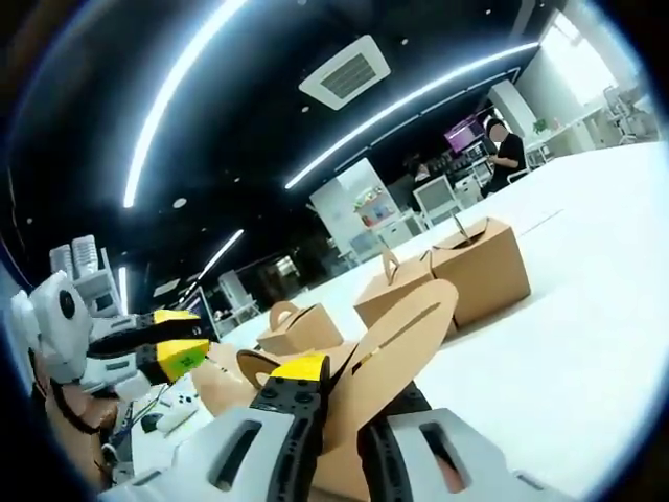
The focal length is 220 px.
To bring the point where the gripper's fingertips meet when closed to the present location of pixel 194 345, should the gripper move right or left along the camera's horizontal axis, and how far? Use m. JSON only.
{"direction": "left", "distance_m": 0.123}

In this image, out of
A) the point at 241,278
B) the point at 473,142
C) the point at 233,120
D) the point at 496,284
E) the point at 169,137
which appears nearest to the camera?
the point at 496,284

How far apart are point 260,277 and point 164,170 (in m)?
3.619

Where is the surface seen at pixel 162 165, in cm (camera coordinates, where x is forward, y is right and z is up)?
(168.7, -193.1, 93.5)

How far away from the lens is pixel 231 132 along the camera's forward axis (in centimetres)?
196.6

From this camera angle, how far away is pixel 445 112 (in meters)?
4.162

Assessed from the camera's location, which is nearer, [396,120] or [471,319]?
[471,319]

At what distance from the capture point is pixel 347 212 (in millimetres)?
5192

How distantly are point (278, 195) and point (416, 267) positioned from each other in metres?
4.416

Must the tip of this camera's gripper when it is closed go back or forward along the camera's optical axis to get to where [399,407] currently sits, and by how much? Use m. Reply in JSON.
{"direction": "back", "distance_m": 0.069}

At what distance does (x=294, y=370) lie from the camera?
0.271 feet

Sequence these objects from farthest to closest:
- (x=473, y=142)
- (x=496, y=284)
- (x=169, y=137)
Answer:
1. (x=473, y=142)
2. (x=169, y=137)
3. (x=496, y=284)

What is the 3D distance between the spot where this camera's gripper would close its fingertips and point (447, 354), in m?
0.126

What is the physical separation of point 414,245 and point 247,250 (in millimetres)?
4945

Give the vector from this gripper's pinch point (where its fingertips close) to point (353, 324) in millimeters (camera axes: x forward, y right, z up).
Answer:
(291, 16, -89)

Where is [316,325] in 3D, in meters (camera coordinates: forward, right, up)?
(0.337, -0.038, -0.118)

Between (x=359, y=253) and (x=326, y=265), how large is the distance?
1813mm

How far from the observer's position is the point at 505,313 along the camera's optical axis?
0.181 metres

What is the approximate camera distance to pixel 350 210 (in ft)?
16.953

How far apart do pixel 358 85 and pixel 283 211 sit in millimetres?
3480

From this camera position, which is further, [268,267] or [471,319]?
[268,267]

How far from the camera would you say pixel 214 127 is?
1.734m

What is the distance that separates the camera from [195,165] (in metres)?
2.093

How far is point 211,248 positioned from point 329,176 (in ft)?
10.791

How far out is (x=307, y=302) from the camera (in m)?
0.923

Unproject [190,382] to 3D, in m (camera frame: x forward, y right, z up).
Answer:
(0.522, -0.505, -0.443)
